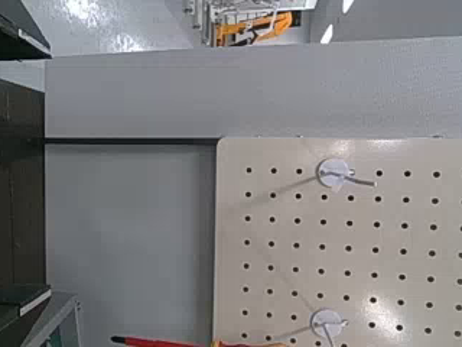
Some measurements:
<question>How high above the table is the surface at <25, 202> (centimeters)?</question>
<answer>2.9 centimetres</answer>
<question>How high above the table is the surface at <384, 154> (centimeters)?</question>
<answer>2.4 centimetres</answer>
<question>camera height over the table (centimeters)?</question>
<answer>40.3 centimetres</answer>
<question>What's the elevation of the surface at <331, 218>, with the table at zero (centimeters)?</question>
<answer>2.7 centimetres</answer>
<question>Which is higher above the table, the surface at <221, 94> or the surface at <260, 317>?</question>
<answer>The surface at <260, 317></answer>
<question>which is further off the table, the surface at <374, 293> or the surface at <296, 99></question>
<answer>The surface at <374, 293></answer>
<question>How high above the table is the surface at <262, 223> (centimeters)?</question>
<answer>2.7 centimetres</answer>
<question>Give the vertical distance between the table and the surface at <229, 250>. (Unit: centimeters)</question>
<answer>2.9 centimetres</answer>
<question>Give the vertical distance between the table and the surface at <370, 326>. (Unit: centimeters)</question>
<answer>3.1 centimetres</answer>
